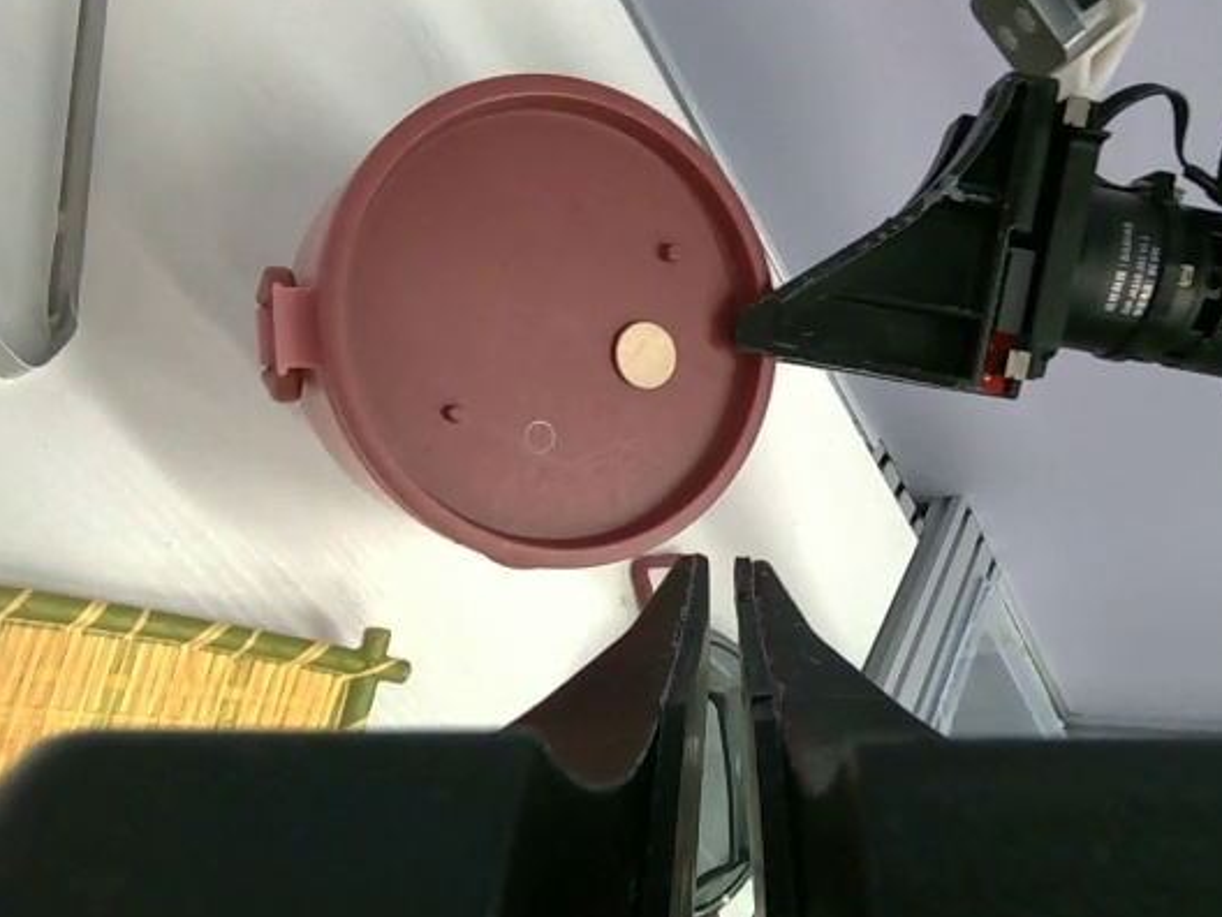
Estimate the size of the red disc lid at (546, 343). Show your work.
Actual size ≈ 13.7 cm
Edge pixels: (546, 77), (546, 566)
Size in pixels = 566 − 77 = 489 px
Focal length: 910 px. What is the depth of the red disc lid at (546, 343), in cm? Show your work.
Depth = focal length × actual size ÷ size in pixels = 910 × 13.7 ÷ 489 = 25.5 cm
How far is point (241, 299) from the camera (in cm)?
32.3
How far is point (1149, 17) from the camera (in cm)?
46.7
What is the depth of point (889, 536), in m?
0.655
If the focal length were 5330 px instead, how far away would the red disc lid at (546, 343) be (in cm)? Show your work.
Depth = focal length × actual size ÷ size in pixels = 5330 × 13.7 ÷ 489 = 149.3 cm
